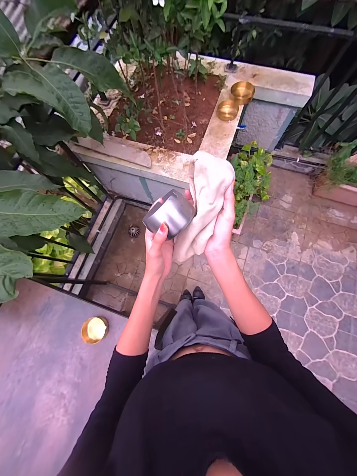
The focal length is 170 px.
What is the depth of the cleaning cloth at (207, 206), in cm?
29.5
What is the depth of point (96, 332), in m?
0.568
